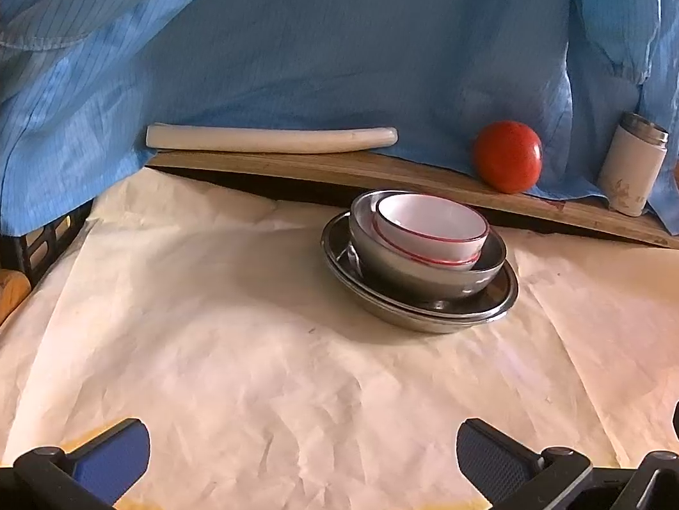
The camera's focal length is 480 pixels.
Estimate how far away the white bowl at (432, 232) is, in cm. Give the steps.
True size: about 8.0 cm
Opposite edges: (375, 214), (484, 243)
Size in pixels = sqrt((484 - 375)^2 + (243 - 214)^2) = 113 px
Distance = focal length * true size / size in pixels = 480 * 8.0 / 113 = 34.0 cm
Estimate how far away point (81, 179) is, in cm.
32.0
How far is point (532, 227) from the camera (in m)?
0.456
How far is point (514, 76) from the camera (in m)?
0.380
